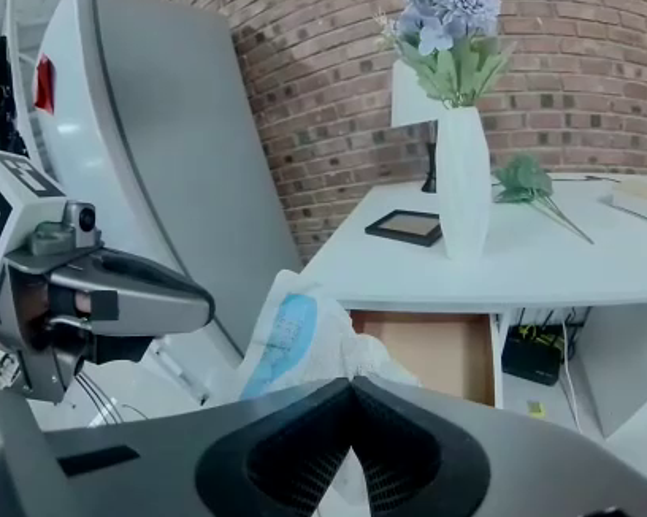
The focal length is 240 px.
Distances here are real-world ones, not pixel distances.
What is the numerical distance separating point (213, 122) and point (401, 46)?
624 mm

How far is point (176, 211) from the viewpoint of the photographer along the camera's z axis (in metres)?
0.559

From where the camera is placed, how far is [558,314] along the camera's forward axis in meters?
0.697

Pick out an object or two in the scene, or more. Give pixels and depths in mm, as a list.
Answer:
- drawer (441, 348): 454 mm

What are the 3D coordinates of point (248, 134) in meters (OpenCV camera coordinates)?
(-0.275, -0.436, 0.791)

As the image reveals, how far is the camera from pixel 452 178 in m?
0.264

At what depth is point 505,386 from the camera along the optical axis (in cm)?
71.4

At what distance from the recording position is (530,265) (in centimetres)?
26.3

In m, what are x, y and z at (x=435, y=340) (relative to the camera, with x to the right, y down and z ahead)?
(0.239, 0.180, 0.469)

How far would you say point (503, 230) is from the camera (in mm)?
354

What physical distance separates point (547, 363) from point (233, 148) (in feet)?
4.647

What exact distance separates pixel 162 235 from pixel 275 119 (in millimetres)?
601

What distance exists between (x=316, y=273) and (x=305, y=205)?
63.3 centimetres

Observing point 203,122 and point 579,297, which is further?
point 203,122

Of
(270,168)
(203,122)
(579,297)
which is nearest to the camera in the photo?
(579,297)

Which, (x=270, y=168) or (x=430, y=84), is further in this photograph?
(x=270, y=168)

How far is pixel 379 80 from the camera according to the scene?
0.643 meters

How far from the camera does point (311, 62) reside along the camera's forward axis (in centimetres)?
68.5
